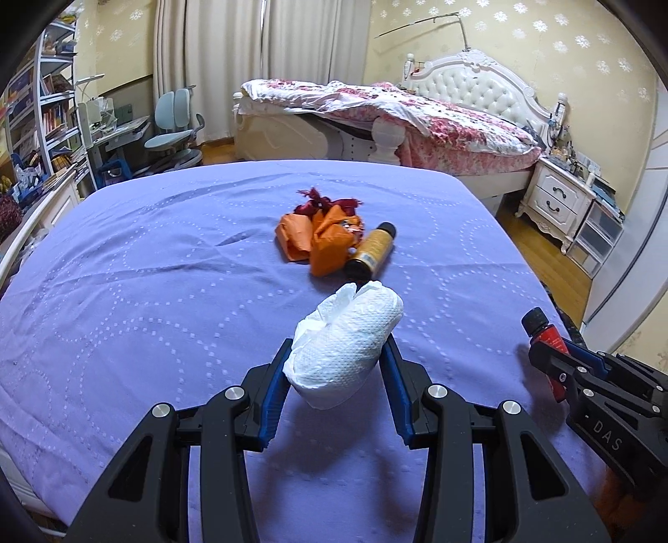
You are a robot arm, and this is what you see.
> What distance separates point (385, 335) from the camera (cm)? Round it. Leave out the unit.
11
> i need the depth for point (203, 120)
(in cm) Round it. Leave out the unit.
173
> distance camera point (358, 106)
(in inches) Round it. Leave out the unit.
23
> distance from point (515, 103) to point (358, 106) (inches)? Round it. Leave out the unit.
81
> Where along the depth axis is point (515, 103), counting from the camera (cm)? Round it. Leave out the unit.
141
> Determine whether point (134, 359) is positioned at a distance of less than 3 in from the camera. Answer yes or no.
no
